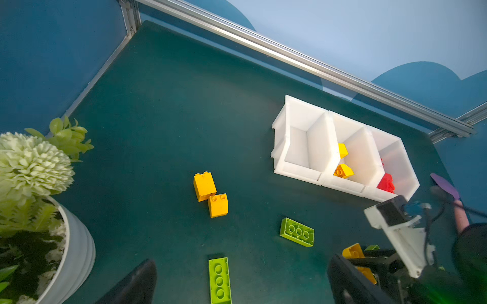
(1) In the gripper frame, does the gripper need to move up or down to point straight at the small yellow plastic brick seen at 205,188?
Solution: Down.
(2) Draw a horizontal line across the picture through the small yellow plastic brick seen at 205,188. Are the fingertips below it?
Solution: Yes.
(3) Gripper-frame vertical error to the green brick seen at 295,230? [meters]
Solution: Down: 0.17m.
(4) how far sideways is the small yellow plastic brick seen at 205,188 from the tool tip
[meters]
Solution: Left: 0.06m.
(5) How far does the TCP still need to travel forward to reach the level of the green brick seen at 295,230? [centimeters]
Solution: 18cm.
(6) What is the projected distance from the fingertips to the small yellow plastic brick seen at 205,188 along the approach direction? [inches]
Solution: 8in.
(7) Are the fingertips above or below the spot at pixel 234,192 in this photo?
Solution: Below.
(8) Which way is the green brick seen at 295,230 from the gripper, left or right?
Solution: Right.
